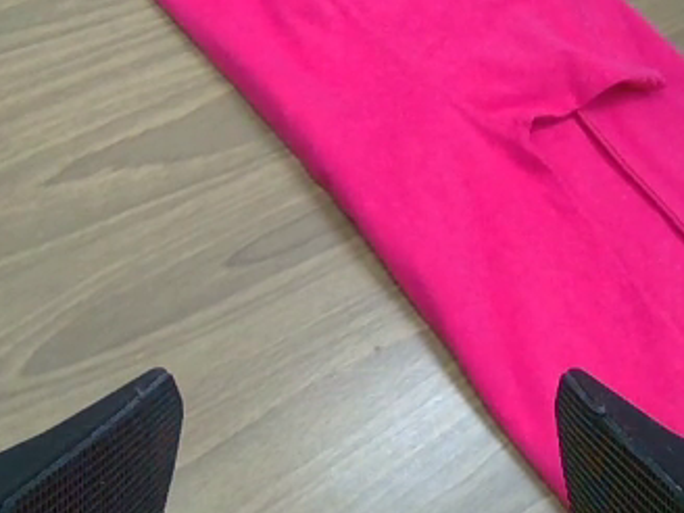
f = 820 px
Of point x=622, y=147 and point x=144, y=507, the camera is farther from point x=622, y=147.
Of point x=507, y=270 and point x=40, y=370, the more distant from the viewpoint is point x=507, y=270.
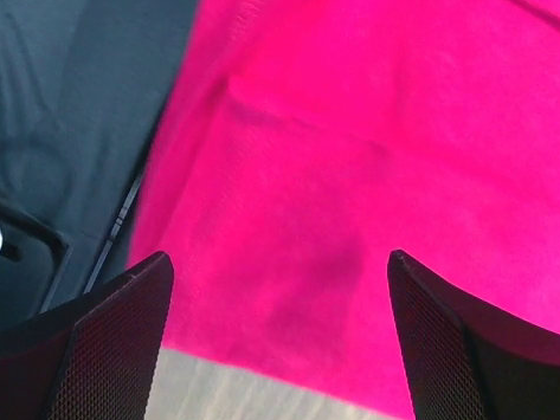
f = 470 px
Of point x=332, y=81 and point x=66, y=295, the camera is farther from point x=66, y=295.
Of point x=410, y=277 and point x=520, y=237, the more distant from the viewpoint is point x=520, y=237.
